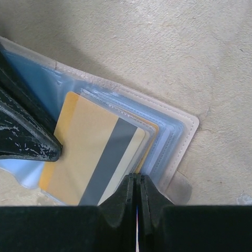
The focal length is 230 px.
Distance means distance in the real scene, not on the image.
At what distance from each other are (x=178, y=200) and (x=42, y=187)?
101 millimetres

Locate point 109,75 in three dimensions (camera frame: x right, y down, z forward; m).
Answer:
(-0.011, -0.035, 0.161)

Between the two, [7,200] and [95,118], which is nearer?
[95,118]

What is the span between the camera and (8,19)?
17.2cm

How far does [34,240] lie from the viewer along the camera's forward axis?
0.031 metres

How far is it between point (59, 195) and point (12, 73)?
0.089m

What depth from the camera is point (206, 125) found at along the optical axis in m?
0.150

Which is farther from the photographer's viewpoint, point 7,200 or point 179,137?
point 7,200

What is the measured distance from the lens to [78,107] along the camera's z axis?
14.7 cm

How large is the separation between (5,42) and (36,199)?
0.433 ft

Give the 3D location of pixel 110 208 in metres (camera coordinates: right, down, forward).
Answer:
(-0.006, 0.030, 0.084)

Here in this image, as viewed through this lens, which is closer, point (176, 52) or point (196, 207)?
point (196, 207)

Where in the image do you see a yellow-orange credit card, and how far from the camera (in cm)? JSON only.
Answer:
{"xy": [87, 142], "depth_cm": 15.2}

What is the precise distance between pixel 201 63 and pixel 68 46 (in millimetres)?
93

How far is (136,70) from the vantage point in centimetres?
15.5

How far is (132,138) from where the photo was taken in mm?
146

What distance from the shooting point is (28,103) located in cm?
14.4

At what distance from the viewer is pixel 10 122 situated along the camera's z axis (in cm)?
13.2
